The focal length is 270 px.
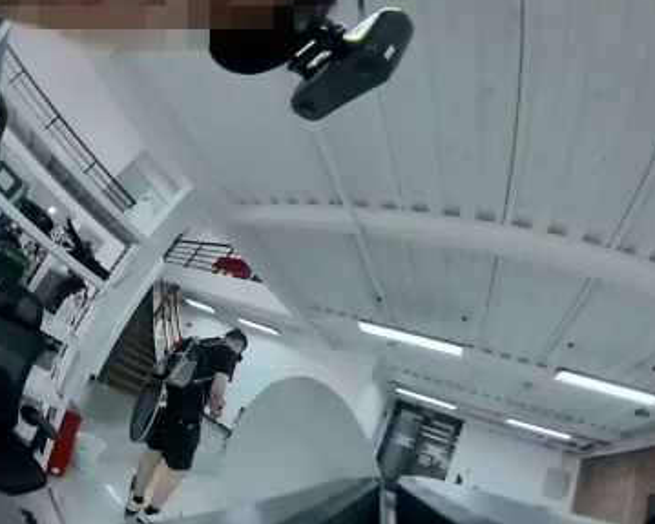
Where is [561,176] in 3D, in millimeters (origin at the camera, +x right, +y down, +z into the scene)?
(1229, -564, 1209)

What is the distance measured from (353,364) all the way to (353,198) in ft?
11.016

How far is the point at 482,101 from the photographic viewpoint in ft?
4.026

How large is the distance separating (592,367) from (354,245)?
3013mm

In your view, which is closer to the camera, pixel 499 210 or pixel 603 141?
pixel 603 141

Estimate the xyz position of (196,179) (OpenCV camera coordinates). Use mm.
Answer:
(-1277, -829, 2730)

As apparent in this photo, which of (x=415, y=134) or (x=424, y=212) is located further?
(x=424, y=212)

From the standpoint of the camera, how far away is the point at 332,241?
2851 mm

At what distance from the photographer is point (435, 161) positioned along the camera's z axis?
1.640m

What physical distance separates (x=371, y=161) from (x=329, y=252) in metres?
1.304

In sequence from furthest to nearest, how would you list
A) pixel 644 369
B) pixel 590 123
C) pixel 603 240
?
1. pixel 644 369
2. pixel 603 240
3. pixel 590 123

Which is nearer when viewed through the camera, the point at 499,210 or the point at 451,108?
the point at 451,108

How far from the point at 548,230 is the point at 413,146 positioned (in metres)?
1.022

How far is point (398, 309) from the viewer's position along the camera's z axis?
3248 millimetres

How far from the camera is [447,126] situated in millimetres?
1436

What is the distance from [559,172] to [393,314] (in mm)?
2583

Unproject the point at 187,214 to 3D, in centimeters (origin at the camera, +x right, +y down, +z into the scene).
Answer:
(-135.0, -49.5, 269.4)

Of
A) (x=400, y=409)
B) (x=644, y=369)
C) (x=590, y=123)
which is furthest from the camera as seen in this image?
(x=400, y=409)

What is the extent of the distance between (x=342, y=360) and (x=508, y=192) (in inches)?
160.54

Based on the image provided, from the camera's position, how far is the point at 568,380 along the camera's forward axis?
1.765 metres

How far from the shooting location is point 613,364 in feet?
5.801

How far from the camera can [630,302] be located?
1.310 meters

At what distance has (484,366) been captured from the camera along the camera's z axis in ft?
9.908
